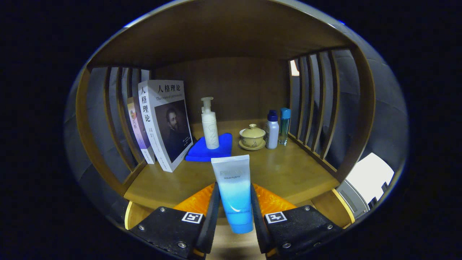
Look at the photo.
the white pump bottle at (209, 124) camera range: 333 mm
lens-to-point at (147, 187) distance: 204 mm
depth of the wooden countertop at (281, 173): 257 mm
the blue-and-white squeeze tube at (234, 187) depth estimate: 120 mm
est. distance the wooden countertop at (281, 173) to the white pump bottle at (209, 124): 245 mm
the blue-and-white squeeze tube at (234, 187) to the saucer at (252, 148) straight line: 242 mm
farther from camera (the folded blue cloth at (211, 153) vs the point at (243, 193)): the folded blue cloth at (211, 153)
